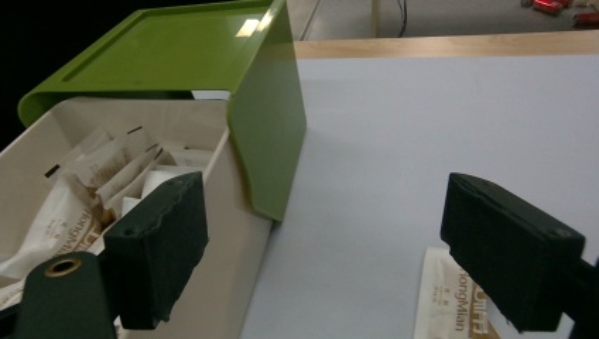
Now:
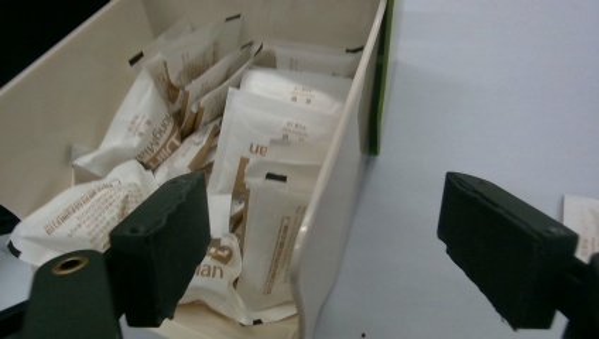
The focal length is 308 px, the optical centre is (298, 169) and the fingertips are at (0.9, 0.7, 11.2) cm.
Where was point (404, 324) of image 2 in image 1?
out of view
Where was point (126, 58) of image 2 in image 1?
[42, 173]
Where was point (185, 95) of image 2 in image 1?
[98, 195]
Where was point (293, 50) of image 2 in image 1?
[185, 153]
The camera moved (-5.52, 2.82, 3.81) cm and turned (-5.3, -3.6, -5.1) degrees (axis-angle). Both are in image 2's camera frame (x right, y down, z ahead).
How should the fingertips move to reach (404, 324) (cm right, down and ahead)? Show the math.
Same point in image 1: out of view, so can't triangulate
Estimated depth ≈ 15.2 cm
Right of the camera = (x − centre x) × depth ÷ focal length = (404 − 298) × 15.2 ÷ 308 = 5.2 cm
Down from the camera = (y − centre y) × depth ÷ focal length = (324 − 169) × 15.2 ÷ 308 = 7.6 cm
Offset = (right, down, depth) − fingertips = (5.2, 7.6, 15.2) − (0.9, 0.7, 11.2) = (4.3, 6.9, 4.0) cm
Is that point where the fingertips would close? no
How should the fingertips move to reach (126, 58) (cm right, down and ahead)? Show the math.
Same point in image 1: (42, 173)
Lens distortion: small
Without the rotation = (42, 173) rotated by (5.3, 3.6, 5.1) degrees = (74, 124)
Disparity in y = 124 − 58 = 66 px
Pixels from centre = 124 − 169 = -45 px
Depth = (focal length × move down − pixels from centre × move ahead) ÷ disparity = (308 × 2.82 − (-45) × 3.81) ÷ 66 = (868.56 − (-171.45)) ÷ 66 = 1040.01 ÷ 66 = 15.8 cm
Right of the camera = (x − centre x) × depth ÷ focal length = (126 − 298) × 15.8 ÷ 308 = -8.8 cm
Down from the camera = (y − centre y) × depth ÷ focal length = (58 − 169) × 15.8 ÷ 308 = -5.7 cm
Offset = (right, down, depth) − fingertips = (-8.8, -5.7, 15.8) − (0.9, 0.7, 11.2) = (-9.7, -6.4, 4.6) cm
Is that point where the fingertips would close? no
